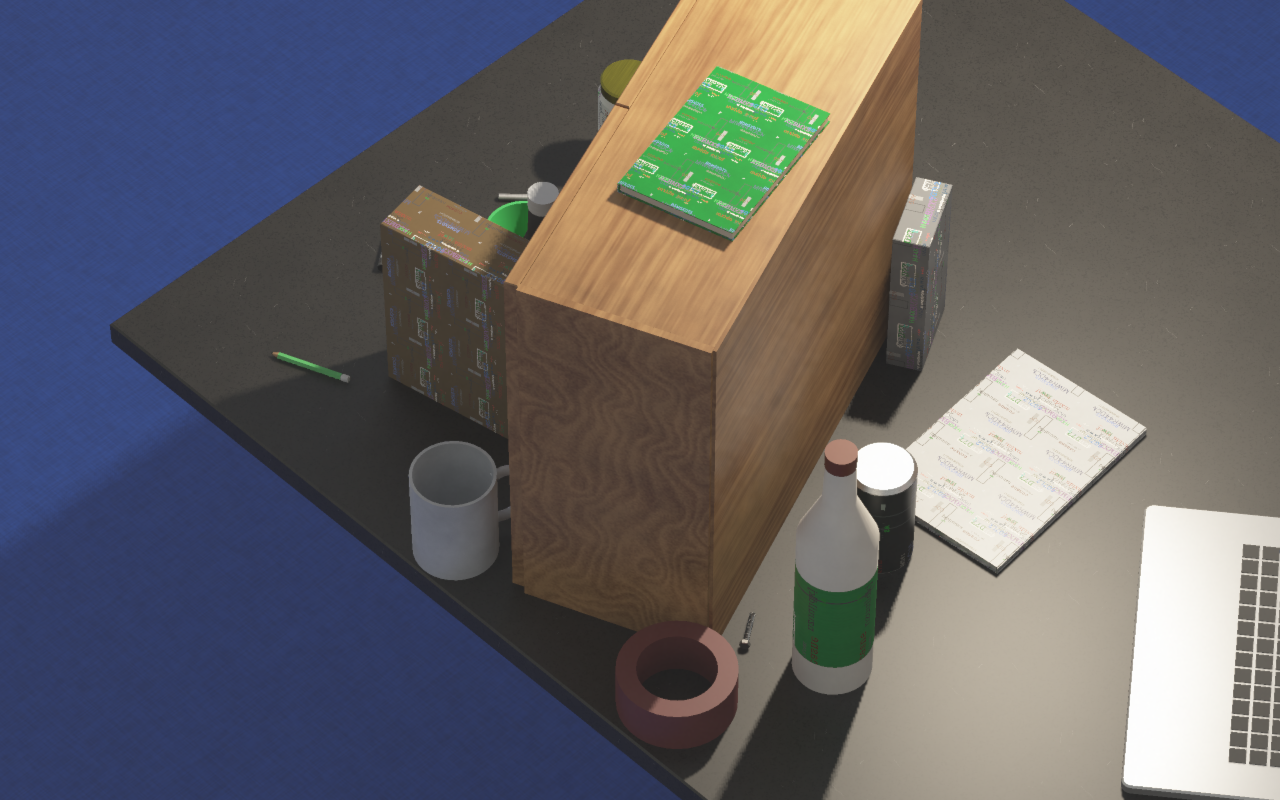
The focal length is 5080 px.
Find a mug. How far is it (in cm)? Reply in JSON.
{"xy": [455, 510], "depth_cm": 475.0}
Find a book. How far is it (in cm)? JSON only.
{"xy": [724, 153], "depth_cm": 459.8}
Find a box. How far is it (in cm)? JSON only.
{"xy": [448, 304], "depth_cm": 485.5}
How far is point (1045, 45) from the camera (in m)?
5.308
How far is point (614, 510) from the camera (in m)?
4.667
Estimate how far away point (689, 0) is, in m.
4.747
